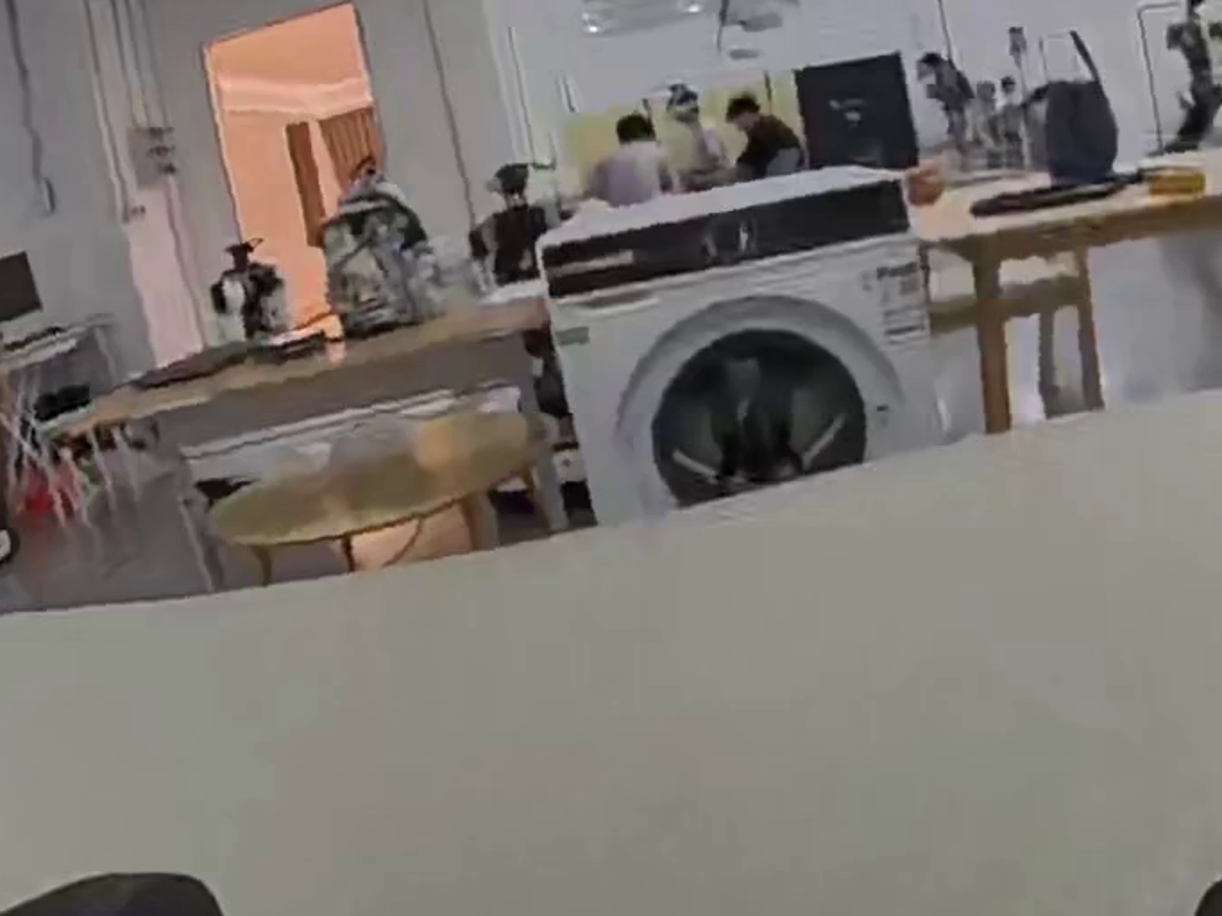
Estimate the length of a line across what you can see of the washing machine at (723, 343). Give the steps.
Actual span ~ 59.0 cm
Endpoints: (560, 370), (926, 311)
Span in the image = sqrt((926 - 560)**2 + (370 - 311)**2) = 371 px
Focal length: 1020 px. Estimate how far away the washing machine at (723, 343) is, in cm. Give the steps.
Distance = focal length * actual span / span in the image = 1020 * 59.0 / 371 = 162.2 cm
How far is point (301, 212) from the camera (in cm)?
665.1
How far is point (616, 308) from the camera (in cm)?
157.7
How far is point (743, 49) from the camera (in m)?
8.55
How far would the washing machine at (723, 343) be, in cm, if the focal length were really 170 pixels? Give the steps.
Distance = focal length * actual span / span in the image = 170 * 59.0 / 371 = 27.0 cm
